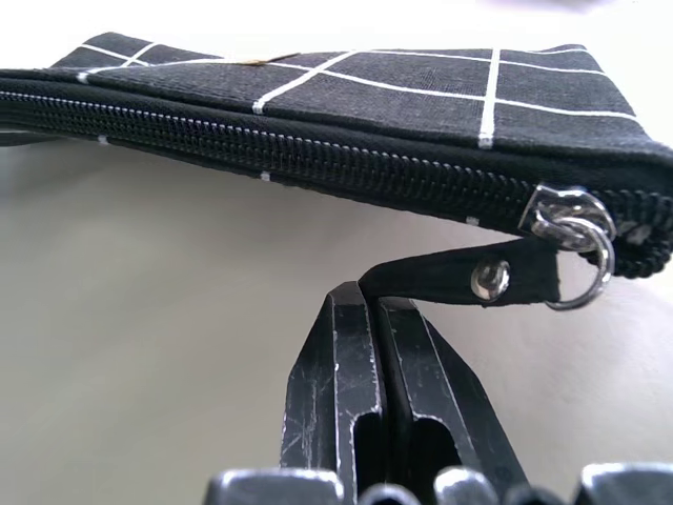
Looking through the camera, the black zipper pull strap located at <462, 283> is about 7 centimetres away.
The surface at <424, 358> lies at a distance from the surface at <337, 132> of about 4 centimetres.
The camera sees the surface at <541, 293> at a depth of 7 centimetres.
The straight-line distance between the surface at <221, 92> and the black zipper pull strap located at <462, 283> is 6 centimetres.
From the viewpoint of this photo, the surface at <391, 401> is 6 centimetres away.
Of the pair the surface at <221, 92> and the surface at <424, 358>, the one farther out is the surface at <221, 92>.
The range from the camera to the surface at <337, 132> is 7 centimetres.
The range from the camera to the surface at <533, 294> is 7 centimetres.
